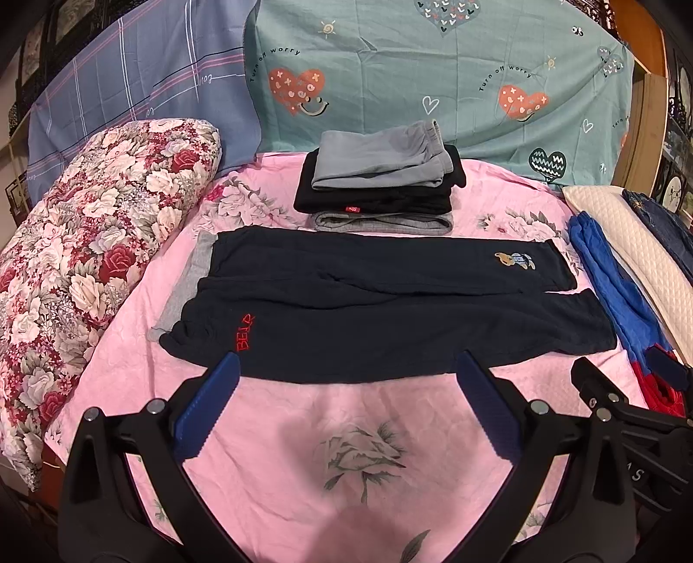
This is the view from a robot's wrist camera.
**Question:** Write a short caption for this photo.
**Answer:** Robot grippers facing clothes on a bed

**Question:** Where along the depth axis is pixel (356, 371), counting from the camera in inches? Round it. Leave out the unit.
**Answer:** 11

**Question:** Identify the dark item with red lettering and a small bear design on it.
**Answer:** It is a pair of dark pants laid out flat.

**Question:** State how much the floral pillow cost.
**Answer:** Can't tell from the photo.

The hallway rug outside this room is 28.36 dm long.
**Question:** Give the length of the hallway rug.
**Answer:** 28.36 dm

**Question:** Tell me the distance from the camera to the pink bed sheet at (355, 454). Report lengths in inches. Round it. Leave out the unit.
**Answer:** 8

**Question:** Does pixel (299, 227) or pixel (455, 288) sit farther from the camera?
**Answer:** pixel (299, 227)

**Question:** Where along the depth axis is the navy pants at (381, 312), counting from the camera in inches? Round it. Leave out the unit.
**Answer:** 12

